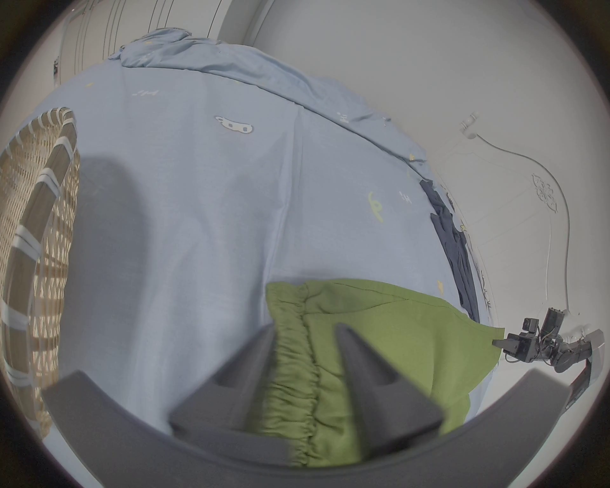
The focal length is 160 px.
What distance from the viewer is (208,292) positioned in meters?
0.10

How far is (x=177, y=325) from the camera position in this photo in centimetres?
8.5

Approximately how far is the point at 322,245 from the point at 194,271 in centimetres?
12.1

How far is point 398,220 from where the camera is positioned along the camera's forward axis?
0.29 meters

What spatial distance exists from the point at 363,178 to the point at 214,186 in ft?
0.86

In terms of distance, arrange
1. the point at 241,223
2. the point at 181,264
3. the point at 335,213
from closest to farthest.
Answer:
the point at 181,264
the point at 241,223
the point at 335,213

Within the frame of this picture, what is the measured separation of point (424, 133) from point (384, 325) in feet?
5.29

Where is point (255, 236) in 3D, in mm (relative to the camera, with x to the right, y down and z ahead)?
(-43, -6, 141)

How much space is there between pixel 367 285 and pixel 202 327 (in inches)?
5.85

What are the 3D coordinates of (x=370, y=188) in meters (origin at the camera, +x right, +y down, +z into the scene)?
(0.124, -0.103, 0.291)

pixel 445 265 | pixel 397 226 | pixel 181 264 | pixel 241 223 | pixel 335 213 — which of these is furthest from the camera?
pixel 445 265

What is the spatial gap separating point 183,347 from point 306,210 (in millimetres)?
168

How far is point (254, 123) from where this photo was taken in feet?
0.72

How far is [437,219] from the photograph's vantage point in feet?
1.46

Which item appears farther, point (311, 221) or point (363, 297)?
point (311, 221)

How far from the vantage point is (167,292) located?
0.09m

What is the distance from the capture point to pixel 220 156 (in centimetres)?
16.1

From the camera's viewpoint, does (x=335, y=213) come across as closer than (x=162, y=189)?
No

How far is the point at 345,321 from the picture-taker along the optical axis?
13.0cm

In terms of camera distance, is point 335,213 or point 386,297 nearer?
point 386,297

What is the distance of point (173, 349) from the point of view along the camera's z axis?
3.03 inches

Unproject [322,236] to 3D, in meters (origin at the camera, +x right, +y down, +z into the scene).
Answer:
(0.019, -0.008, 0.178)

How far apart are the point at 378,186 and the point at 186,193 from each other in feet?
1.07
